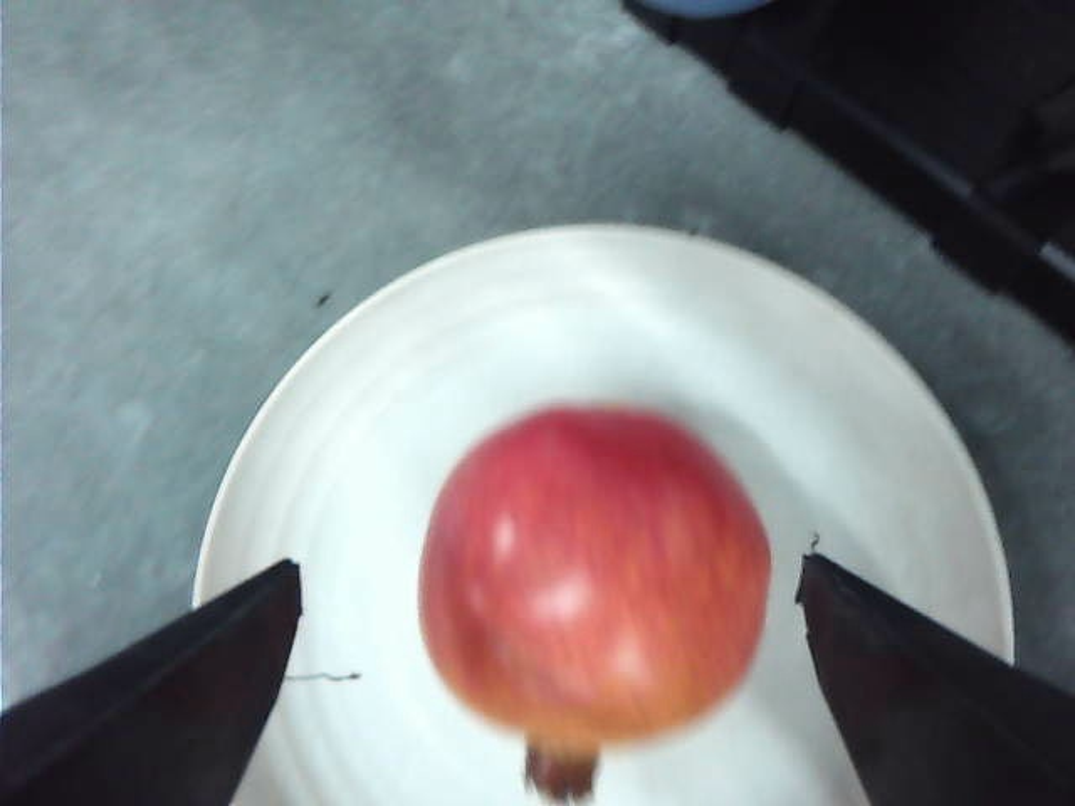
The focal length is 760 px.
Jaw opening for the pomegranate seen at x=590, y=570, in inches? 3.0 in
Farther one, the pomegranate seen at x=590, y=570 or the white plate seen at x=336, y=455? the white plate
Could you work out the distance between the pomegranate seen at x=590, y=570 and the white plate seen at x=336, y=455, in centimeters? 10.4 cm
